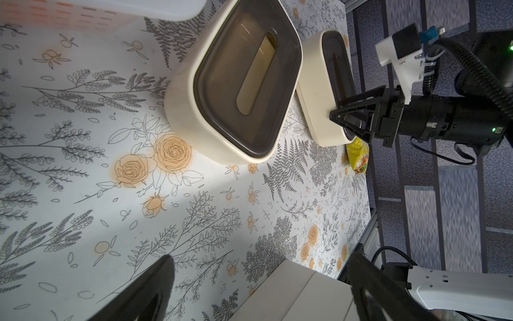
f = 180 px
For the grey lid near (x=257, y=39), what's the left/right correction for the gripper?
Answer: 0.2 centimeters left.
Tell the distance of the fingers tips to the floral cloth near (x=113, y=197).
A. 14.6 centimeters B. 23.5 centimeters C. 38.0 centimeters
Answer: A.
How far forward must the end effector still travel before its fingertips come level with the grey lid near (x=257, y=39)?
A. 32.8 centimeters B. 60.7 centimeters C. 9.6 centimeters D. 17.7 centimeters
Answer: D.
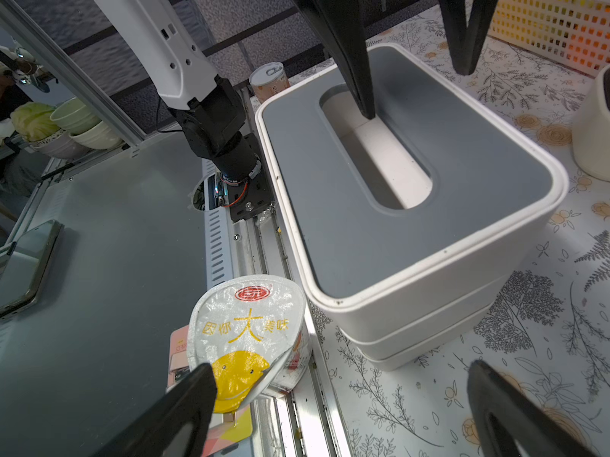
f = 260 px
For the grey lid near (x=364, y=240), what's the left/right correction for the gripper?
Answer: 1.1 centimeters right.
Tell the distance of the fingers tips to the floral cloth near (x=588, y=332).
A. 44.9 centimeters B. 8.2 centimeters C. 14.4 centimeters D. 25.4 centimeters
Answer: D.
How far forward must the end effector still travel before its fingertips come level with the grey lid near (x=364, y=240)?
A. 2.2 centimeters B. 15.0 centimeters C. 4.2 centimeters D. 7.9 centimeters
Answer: C.
